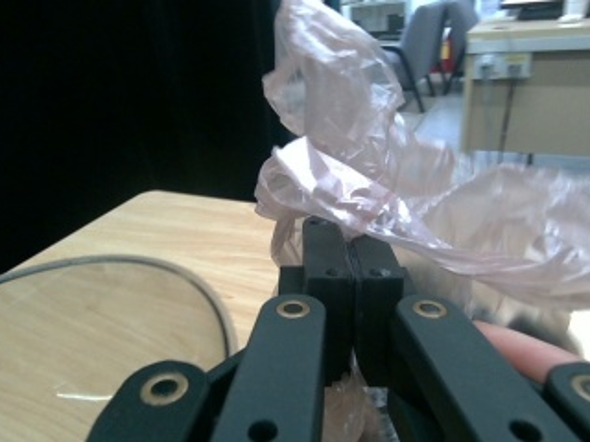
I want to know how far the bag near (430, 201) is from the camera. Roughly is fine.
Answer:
about 6in
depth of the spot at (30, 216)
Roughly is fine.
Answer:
about 44in
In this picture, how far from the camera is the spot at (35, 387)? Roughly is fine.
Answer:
about 13in
